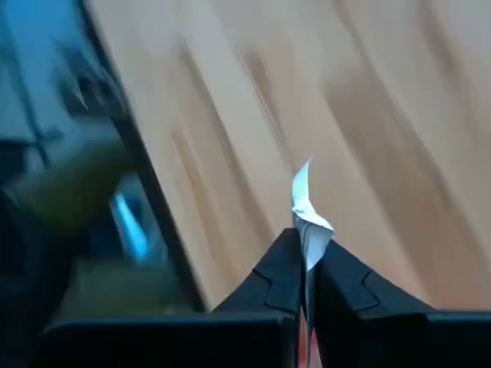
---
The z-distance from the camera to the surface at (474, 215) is 19.8 cm.
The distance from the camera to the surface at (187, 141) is 32.1 cm.
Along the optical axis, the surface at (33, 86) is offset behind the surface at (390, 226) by 167.3 cm.
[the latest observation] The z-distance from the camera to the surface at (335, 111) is 24.4 cm.
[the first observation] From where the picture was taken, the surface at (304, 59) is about 25.6 cm away.
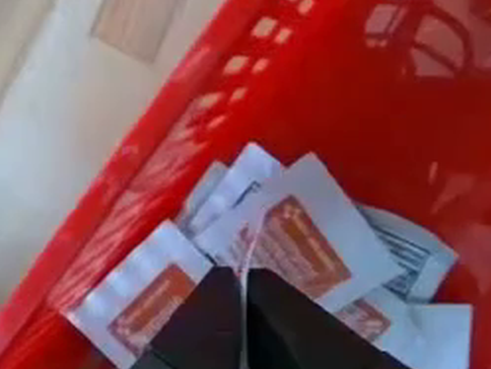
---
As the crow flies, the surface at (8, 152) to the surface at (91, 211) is 7.2 cm.
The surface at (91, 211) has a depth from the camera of 8.7 cm.
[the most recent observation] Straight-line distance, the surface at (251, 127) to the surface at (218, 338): 7.1 cm.
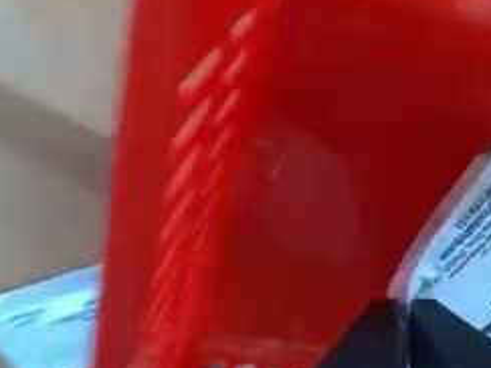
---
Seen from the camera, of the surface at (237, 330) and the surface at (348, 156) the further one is the surface at (237, 330).
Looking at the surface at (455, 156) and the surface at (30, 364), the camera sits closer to the surface at (455, 156).
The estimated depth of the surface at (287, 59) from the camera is 12.0 cm.
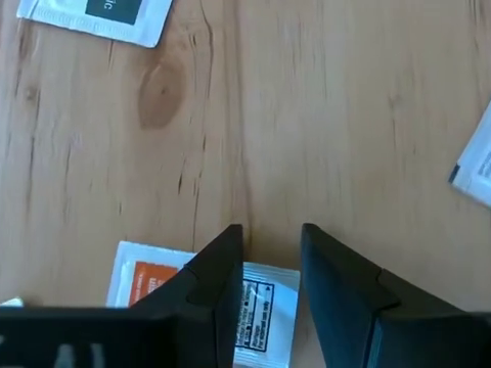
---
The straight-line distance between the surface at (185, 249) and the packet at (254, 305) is 3.2 cm.
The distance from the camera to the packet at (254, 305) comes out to 10.7 cm.
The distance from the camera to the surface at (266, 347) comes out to 10.5 cm.
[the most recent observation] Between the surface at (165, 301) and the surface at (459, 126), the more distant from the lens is the surface at (459, 126).
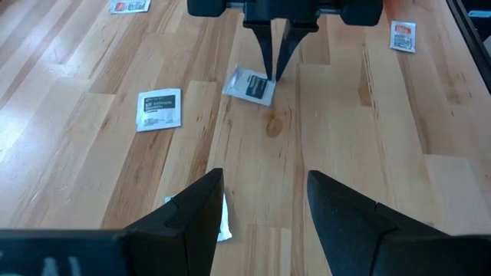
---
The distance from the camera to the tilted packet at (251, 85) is 30.7 cm.
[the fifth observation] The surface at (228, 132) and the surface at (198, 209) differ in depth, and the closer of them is the surface at (198, 209).
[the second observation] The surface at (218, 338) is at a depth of 7.7 cm.
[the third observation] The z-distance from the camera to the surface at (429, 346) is 8.3 cm.
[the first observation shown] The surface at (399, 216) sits 22.2 cm from the camera.
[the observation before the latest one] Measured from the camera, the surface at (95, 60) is 12.6 cm away.
